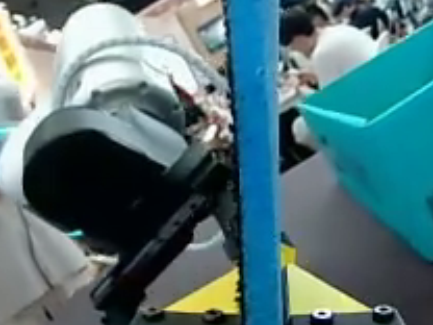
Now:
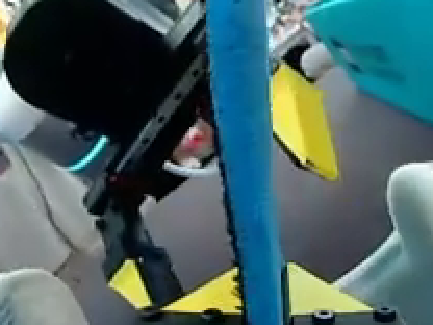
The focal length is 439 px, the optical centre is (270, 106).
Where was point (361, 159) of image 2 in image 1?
[332, 255]
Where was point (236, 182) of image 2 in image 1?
moved
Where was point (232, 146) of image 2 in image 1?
moved
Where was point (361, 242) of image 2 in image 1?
out of view
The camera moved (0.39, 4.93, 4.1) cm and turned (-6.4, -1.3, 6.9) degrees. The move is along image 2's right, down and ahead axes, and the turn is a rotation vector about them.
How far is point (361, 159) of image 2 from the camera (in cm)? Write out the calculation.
In image 1: (332, 255)
Lens distortion: too large to triangulate
Estimated depth ≈ 43.9 cm
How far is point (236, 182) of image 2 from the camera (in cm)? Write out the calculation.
In image 1: it moved, so can't triangulate
Estimated depth ≈ 6.3 cm
